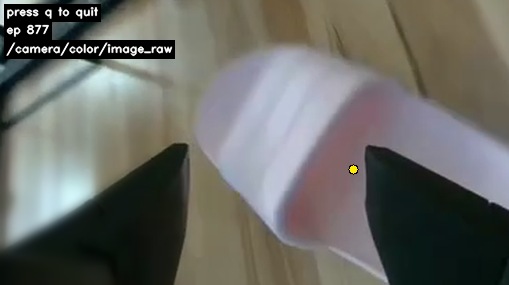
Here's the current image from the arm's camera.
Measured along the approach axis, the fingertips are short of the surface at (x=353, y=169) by 11.8 cm.
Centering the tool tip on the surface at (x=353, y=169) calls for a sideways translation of 4.9 cm to the right.
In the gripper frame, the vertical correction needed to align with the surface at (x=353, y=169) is 6.9 cm down.
